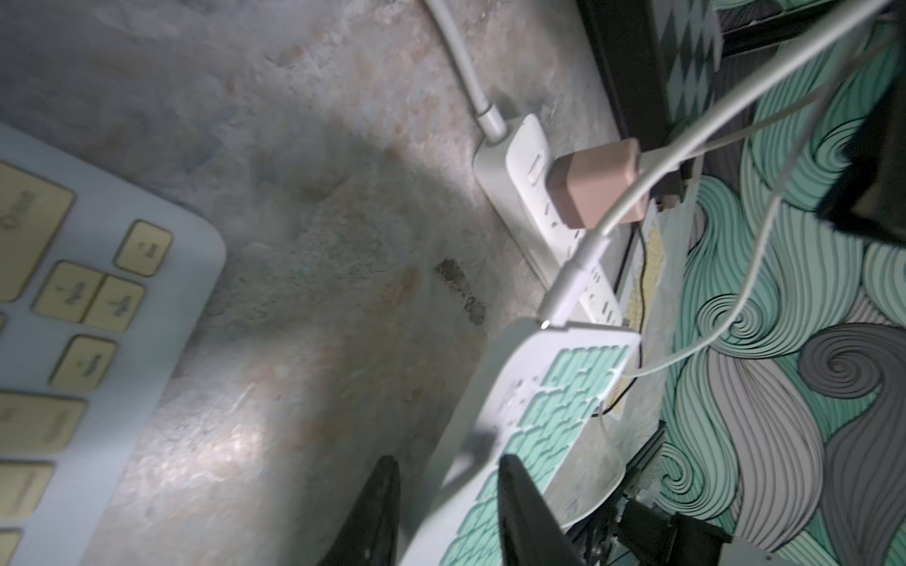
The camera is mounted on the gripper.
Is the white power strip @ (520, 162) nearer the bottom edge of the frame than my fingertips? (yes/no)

no

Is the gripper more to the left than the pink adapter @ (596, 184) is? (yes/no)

yes

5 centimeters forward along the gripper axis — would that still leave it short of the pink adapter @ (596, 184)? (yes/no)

yes

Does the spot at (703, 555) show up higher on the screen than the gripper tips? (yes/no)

no

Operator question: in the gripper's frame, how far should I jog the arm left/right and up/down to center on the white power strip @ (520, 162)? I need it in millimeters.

41 right, 66 up

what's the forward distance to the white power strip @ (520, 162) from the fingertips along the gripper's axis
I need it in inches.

5.0

